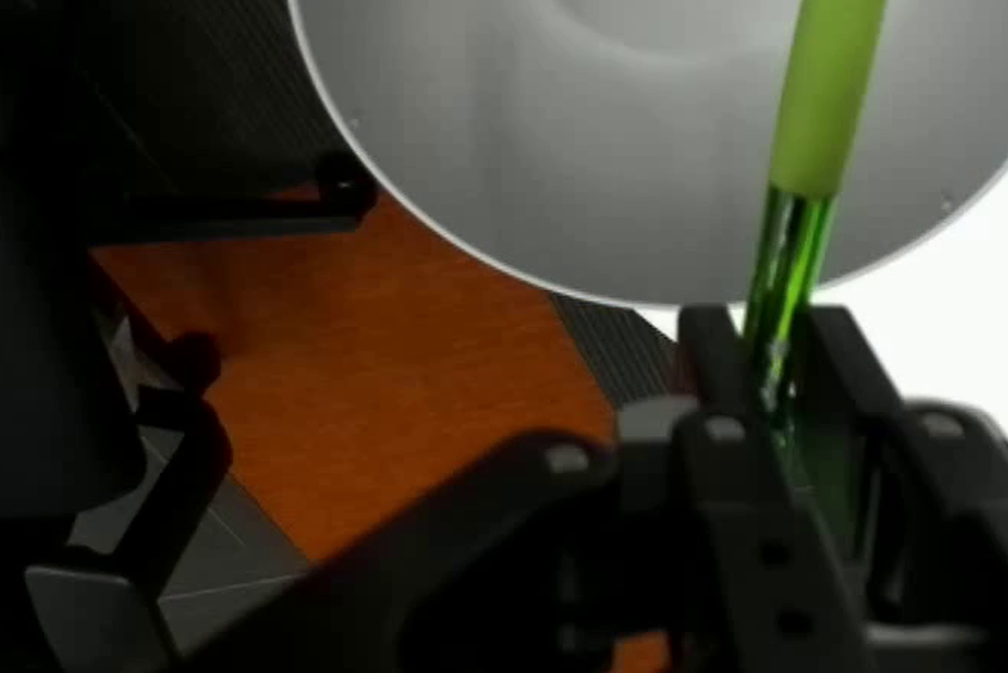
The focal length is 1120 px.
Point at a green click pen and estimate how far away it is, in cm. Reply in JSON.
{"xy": [837, 26], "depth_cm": 14.8}
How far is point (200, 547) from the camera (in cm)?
168.1
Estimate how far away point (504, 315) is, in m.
1.337
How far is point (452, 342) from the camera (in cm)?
137.4
